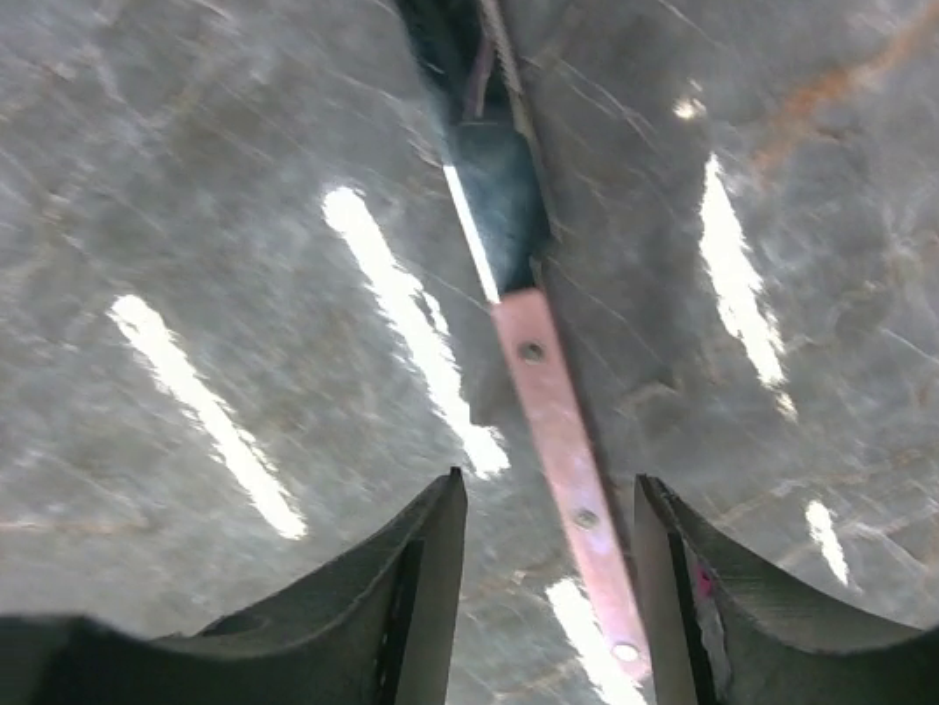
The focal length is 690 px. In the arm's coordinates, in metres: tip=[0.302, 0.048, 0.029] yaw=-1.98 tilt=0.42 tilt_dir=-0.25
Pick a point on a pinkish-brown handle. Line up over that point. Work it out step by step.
Pinkish-brown handle: pixel (561, 446)
Spot straight below the gripper: (554, 448)
Offset right in the picture ≈ 0.002 m
Offset up in the picture ≈ 0.001 m
Picture right, in the arm's axes = (cos(yaw), sin(yaw)) = (cos(-1.98), sin(-1.98)) = (-0.398, -0.917)
Picture up, in the arm's axes = (-sin(yaw), cos(yaw)) = (0.917, -0.398)
Move = offset right * picture right + offset up * picture up = 0.002 * (-0.398, -0.917) + 0.001 * (0.917, -0.398) = (0.000, -0.002) m
Goal = tip + move = (0.302, 0.048) + (0.000, -0.002) = (0.302, 0.046) m
Length of the move = sqrt(0.000^2 + (-0.002)^2) = 0.002 m
Lined up to begin with (within 0.02 m)? 0.002 < 0.02, so yes
